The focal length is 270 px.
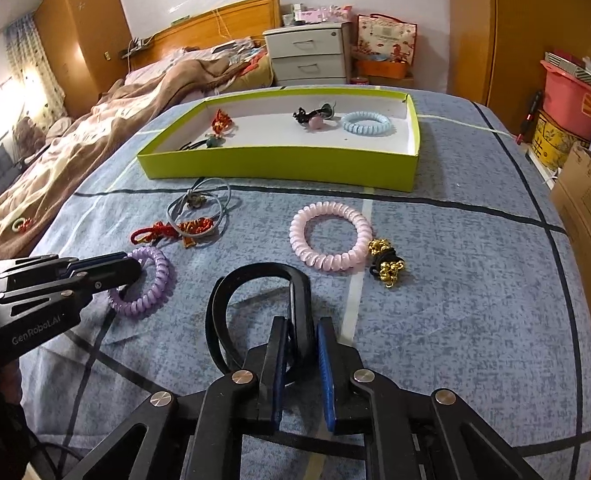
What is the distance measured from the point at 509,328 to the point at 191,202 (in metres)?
0.244

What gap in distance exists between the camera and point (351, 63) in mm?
1217

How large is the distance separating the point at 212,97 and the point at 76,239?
35.5cm

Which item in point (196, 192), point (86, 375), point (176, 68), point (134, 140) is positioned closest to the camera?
point (86, 375)

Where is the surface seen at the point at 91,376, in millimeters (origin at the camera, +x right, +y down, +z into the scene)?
(-135, 85, 117)

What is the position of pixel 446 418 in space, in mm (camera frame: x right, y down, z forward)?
(41, 48, 51)

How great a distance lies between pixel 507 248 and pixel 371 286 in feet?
0.336

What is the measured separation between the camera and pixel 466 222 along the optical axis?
155mm

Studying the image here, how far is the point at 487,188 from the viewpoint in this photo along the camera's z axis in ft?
0.575

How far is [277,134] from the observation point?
0.269m

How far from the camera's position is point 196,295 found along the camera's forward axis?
15.2 cm

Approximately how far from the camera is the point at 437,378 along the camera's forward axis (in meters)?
0.099

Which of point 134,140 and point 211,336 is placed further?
point 134,140

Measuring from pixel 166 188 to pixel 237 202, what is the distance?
0.314 ft

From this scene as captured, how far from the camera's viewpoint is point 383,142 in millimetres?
233

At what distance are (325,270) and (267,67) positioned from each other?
138.1 centimetres

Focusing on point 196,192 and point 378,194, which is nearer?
point 378,194

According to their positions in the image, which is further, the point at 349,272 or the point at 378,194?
the point at 378,194

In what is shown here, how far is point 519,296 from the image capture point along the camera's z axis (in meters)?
0.113

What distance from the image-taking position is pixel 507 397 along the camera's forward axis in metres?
0.081

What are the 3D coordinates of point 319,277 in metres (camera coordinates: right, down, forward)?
(0.014, 0.021, 0.149)

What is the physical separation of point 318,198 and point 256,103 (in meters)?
0.205

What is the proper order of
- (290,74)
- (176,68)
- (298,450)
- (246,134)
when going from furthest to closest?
(290,74), (176,68), (246,134), (298,450)
